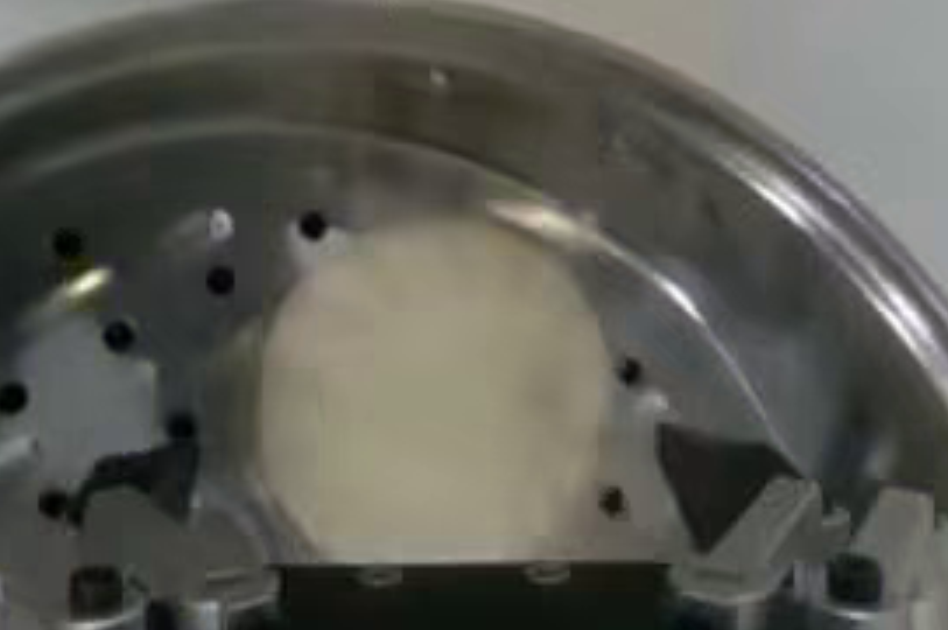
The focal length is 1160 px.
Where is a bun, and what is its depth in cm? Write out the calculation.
Pixel: (435, 386)
Edge pixels: (257, 390), (617, 390)
Size in pixels = 617 − 257 = 360 px
True size ≈ 8.2 cm
Depth = focal length × true size / size in pixels = 1160 × 8.2 / 360 = 26.4 cm
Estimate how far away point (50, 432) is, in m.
0.240
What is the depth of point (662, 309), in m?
0.263
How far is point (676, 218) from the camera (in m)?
0.244
